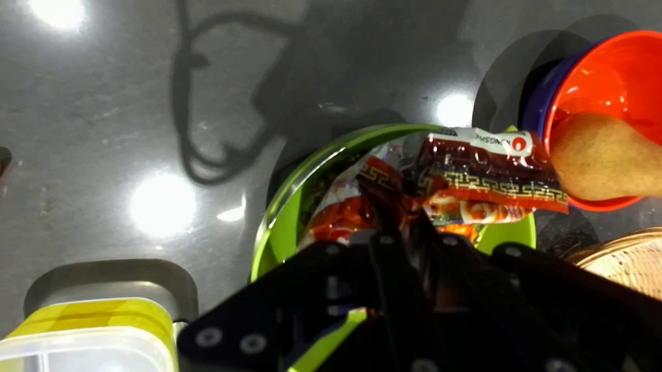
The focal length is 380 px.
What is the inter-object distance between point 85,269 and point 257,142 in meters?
0.154

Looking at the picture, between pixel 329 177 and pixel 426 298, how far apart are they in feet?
0.439

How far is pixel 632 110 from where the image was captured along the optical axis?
33.4 centimetres

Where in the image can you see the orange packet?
(496, 170)

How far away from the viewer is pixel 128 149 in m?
0.261

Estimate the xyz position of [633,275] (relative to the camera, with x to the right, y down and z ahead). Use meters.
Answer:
(0.291, 0.087, 0.367)

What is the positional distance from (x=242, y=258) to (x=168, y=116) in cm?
12.0

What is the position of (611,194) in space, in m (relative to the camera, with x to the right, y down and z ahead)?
(0.205, 0.006, 0.279)

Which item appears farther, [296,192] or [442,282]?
[296,192]

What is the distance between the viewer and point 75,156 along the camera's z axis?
0.835 ft

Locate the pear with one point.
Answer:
[594, 155]

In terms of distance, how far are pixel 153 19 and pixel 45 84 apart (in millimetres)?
79

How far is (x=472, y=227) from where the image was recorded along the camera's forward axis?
162 mm

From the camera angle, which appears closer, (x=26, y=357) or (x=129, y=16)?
(x=129, y=16)

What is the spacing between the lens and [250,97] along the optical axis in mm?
272

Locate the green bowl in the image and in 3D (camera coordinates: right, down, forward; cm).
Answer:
(284, 233), at (-3.3, 3.3, 26.5)

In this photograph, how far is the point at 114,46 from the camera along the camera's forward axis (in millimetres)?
244

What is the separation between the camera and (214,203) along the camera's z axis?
285mm

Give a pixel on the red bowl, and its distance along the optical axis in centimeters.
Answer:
(621,74), 32.1 centimeters

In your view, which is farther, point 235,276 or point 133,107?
point 235,276

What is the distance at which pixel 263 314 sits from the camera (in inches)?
3.57
